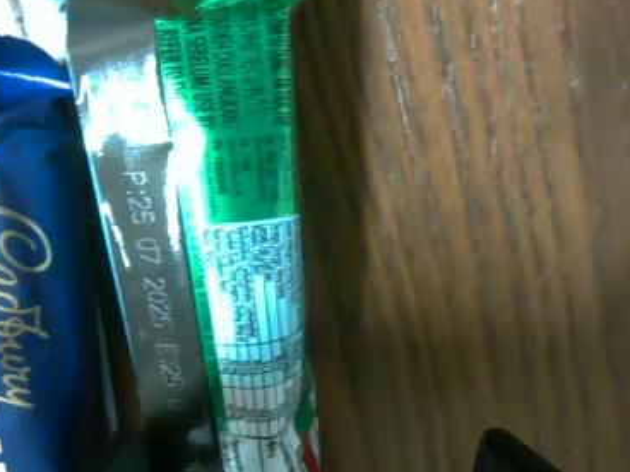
Input: Is distance camera to the spot at pixel x=534, y=236 smaller than 4 centimeters?
Output: no
Input: the depth at the spot at pixel x=285, y=464? (in centimeters) Number only.
Output: 8.5
Input: Measure the straight-line distance from the spot at pixel x=33, y=247 to the spot at pixel x=309, y=295. (in centimeters) Number only.
Output: 4.6
Input: I'd like the distance from the camera to the spot at pixel x=33, y=247. (in centimeters) Number only.
Output: 8.1
Input: Which has the larger depth value, the spot at pixel x=290, y=281 or the spot at pixel x=309, y=295?
Output: spot at pixel x=309, y=295
Input: Q: distance between the spot at pixel x=285, y=464 and the spot at pixel x=534, y=236? (in centimeters) Number only.
Output: 5.8
